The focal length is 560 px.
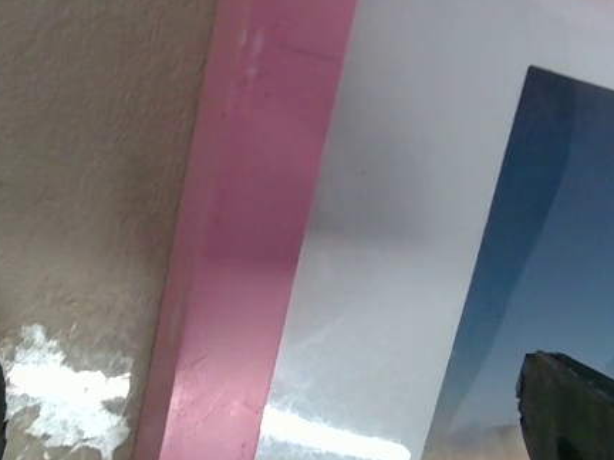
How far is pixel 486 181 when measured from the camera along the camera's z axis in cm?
13.8

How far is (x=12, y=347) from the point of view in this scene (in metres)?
0.11

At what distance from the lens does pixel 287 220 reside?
0.373 feet

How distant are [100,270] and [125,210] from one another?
14mm

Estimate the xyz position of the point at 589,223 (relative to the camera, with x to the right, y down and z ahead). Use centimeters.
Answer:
(7.4, -0.2, 15.3)

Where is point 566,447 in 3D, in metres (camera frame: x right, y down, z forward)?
(0.038, 0.032, 0.088)

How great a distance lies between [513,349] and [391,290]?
43mm

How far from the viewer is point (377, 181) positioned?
5.03 inches

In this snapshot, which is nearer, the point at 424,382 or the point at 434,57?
the point at 434,57

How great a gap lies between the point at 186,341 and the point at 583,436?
6.9cm

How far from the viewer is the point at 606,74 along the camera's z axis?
14.3cm

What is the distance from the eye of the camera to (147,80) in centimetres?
10.5

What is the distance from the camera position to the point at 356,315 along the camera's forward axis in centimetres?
13.5

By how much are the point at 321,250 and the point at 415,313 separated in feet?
0.10

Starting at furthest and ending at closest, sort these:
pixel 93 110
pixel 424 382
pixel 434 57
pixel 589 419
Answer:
1. pixel 424 382
2. pixel 434 57
3. pixel 93 110
4. pixel 589 419

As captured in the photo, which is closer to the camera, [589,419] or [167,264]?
[589,419]

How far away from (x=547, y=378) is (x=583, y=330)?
8.1cm

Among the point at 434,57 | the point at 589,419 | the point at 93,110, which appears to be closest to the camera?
the point at 589,419

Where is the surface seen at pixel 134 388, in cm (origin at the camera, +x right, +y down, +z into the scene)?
(-3.8, 3.5, 12.2)

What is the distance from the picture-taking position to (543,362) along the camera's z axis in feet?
0.30

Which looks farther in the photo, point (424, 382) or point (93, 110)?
point (424, 382)

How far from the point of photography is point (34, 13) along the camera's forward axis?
0.307 feet

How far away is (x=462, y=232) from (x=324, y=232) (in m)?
0.04
